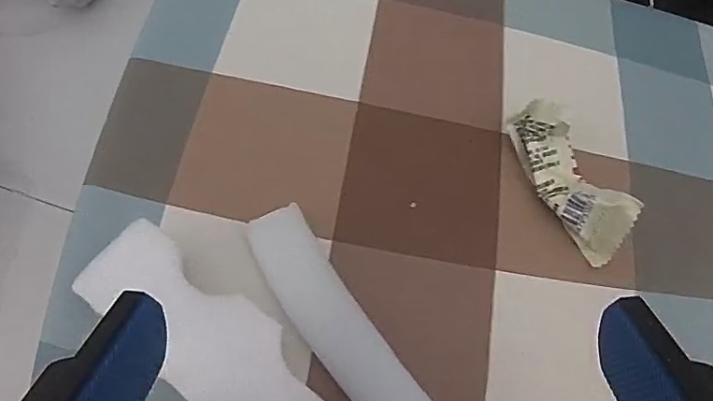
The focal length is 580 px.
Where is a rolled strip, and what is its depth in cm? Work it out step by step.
Pixel: (343, 344)
Edges: (314, 354), (367, 316)
Apparent size = sqrt((367 - 314)^2 + (354 - 316)^2) = 65 px
Actual size: about 2.2 cm
Depth = focal length * actual size / apparent size = 580 * 2.2 / 65 = 19.6 cm
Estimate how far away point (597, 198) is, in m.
0.213
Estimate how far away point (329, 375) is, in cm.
18.7
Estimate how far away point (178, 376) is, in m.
0.159
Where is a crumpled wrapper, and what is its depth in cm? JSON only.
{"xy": [572, 190], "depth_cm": 22.7}
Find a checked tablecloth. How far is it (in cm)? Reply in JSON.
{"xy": [436, 185], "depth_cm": 23.1}
